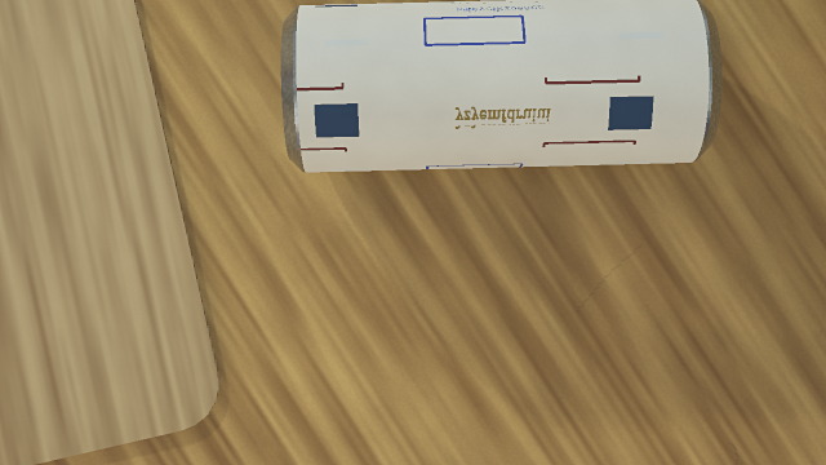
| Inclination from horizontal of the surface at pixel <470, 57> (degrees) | 10° |
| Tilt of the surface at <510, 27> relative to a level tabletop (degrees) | 32° |
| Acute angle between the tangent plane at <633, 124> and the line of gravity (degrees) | 51° |
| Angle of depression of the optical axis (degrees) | 88° |
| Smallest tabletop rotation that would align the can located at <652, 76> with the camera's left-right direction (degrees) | 1° |
